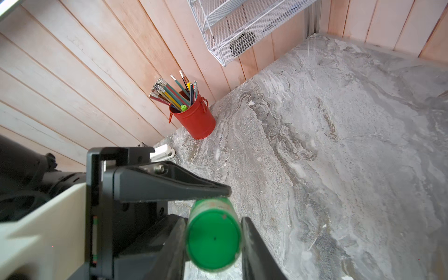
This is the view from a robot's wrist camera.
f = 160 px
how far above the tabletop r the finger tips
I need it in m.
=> 0.239m
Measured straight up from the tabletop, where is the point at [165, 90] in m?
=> 0.167m
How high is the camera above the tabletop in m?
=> 0.335m
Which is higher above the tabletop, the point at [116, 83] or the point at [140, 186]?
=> The point at [140, 186]
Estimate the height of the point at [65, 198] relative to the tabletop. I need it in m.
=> 0.286m
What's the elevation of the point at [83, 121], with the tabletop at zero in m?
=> 0.179m
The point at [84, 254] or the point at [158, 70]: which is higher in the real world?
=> The point at [84, 254]
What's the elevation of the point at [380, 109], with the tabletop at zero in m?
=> 0.000m
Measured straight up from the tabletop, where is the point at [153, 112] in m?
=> 0.069m
